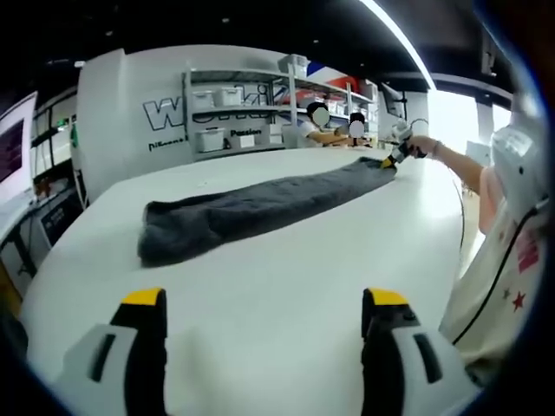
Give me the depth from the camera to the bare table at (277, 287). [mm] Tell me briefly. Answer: 165 millimetres from the camera.
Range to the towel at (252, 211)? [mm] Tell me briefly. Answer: 258 millimetres.
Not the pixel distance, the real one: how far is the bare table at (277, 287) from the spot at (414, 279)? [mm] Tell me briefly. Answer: Close to 152 millimetres.
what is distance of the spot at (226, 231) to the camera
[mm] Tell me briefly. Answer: It's about 240 millimetres away.
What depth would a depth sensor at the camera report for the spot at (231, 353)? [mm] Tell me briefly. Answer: 100 millimetres or so.
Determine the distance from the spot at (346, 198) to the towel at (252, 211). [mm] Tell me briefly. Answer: My estimate is 208 millimetres.
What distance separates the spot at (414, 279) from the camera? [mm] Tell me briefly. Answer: The camera is 143 millimetres from the spot at (414, 279).
